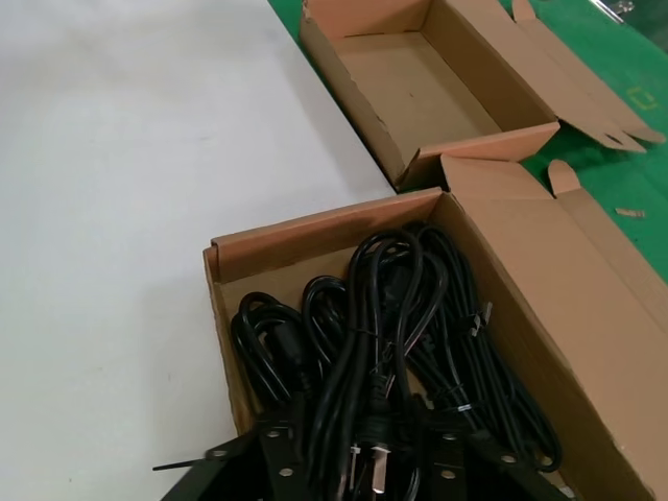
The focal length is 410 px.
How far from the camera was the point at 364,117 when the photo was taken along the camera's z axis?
1.266ft

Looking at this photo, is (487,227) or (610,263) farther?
(610,263)

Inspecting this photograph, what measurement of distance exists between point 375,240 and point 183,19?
1.169 ft

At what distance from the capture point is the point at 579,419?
25.1cm

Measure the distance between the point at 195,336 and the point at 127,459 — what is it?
0.08 metres

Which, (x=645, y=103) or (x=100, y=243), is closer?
(x=100, y=243)

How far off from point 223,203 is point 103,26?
0.26 meters

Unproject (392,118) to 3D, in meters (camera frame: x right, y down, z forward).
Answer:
(0.061, -0.145, 0.438)

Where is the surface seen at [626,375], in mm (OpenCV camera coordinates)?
(208, 87, 289)

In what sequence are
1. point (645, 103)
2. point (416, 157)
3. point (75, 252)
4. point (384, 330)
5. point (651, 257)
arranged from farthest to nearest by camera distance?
point (645, 103)
point (651, 257)
point (416, 157)
point (75, 252)
point (384, 330)

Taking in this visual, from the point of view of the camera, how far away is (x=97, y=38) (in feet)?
1.34

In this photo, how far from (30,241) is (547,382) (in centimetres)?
36.6

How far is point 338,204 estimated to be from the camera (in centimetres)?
35.6

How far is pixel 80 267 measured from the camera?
28.3cm

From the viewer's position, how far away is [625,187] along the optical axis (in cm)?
45.7

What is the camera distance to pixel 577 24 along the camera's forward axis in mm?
639

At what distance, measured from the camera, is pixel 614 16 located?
678 mm

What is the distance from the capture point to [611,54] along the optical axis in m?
0.61

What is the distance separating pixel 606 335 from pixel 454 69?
0.36 meters

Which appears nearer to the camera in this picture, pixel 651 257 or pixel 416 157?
pixel 416 157

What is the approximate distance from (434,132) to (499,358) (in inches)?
10.32

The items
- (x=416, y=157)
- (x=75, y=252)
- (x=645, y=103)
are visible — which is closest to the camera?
(x=75, y=252)

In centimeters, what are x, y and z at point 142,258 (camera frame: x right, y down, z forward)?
(-14.0, 0.4, 29.5)
